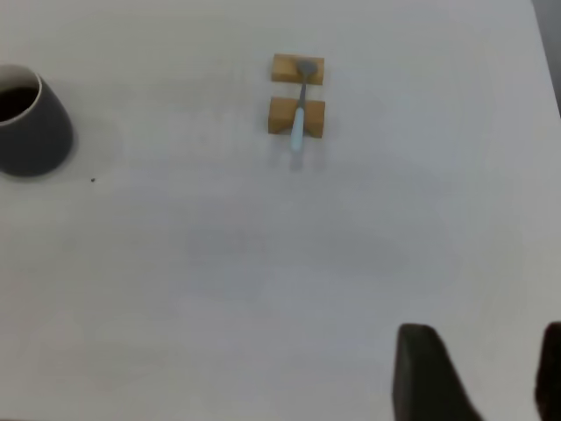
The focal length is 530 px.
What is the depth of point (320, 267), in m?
0.524
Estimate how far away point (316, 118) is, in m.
0.579
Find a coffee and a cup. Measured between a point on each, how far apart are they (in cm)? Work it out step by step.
Coffee: at (16, 100), depth ≈ 54.4 cm
Cup: at (36, 127), depth ≈ 51.1 cm
Gap across the image ≈ 4.8 cm
Depth gap = 54.4 − 51.1 = 3.3 cm
Distance = √(gap across the image² + depth gap²) = √(4.8² + 3.3²) = 5.8 cm
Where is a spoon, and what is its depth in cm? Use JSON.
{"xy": [307, 67], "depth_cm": 61.6}
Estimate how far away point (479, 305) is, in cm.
51.2
